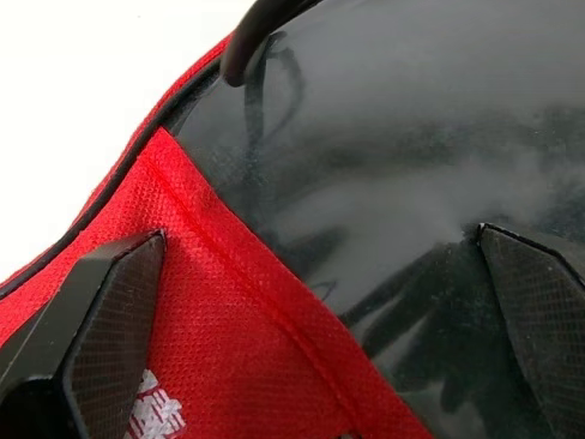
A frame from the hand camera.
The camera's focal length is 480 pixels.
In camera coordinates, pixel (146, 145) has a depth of 0.114 meters.
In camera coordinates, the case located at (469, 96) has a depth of 0.119 meters.
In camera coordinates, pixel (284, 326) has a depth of 0.094 meters.
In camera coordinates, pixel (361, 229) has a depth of 0.106 meters.
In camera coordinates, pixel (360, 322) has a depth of 0.098 meters.
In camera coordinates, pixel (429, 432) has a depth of 0.085 meters.
